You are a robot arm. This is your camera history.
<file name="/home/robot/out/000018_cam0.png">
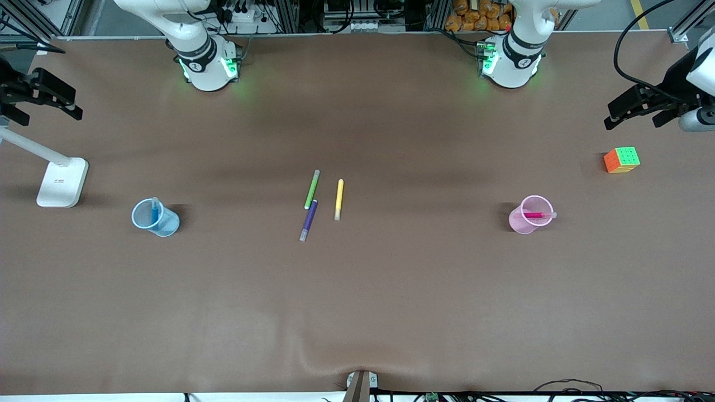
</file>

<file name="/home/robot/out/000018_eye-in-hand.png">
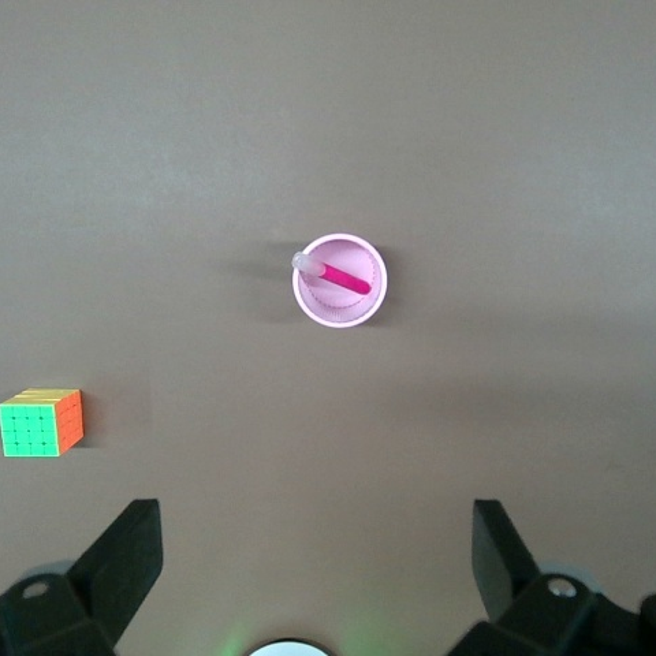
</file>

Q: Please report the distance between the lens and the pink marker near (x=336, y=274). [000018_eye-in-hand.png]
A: 53.8 centimeters.
